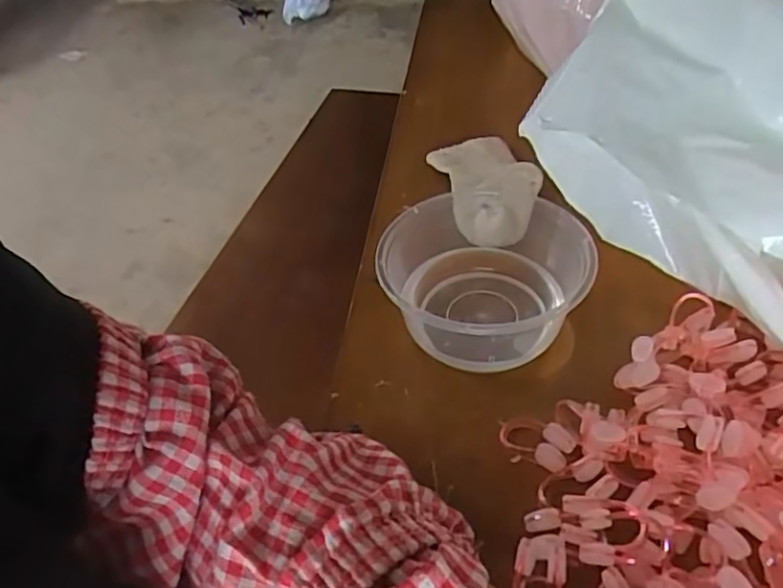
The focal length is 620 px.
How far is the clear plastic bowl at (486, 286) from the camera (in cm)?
35.3
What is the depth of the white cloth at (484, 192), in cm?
47.5
